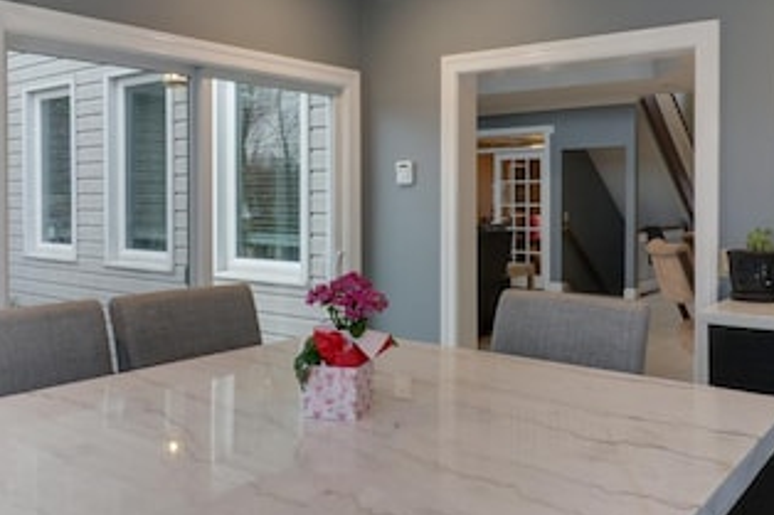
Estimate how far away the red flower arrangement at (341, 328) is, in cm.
157.2
